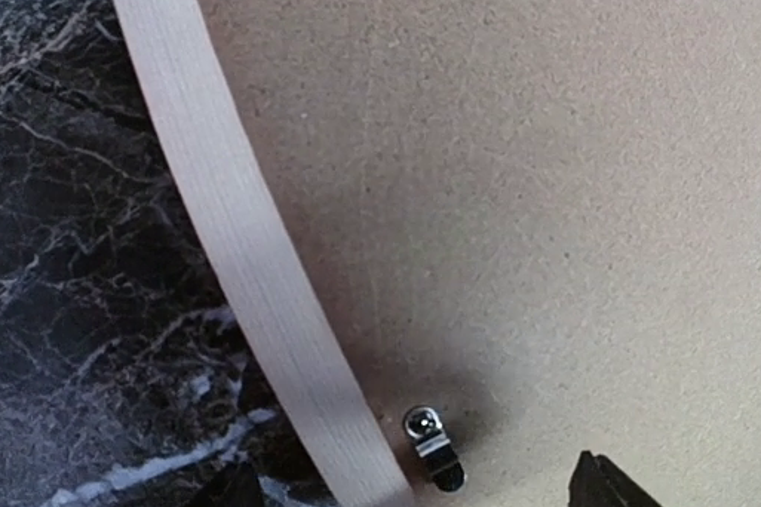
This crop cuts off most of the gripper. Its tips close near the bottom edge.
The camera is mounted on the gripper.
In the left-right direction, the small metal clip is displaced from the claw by 0.002 metres right.
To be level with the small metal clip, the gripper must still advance 0.024 metres.
